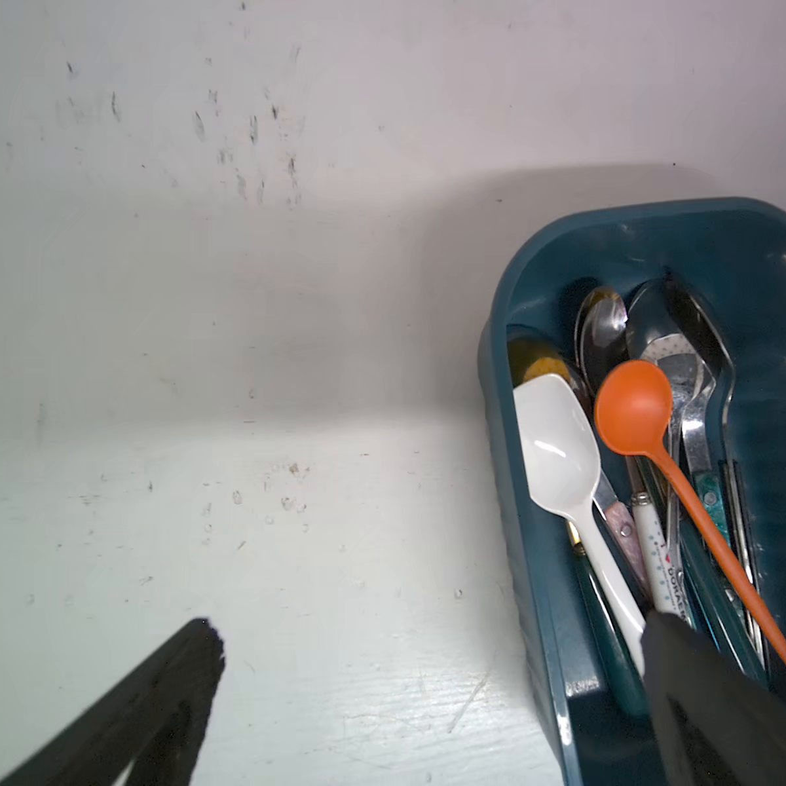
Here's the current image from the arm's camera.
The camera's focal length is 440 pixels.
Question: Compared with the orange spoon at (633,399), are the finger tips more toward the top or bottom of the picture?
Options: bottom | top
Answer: bottom

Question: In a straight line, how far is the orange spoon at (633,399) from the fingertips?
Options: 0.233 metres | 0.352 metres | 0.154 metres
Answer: 0.154 metres

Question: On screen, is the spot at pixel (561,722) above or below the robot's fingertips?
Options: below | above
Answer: below

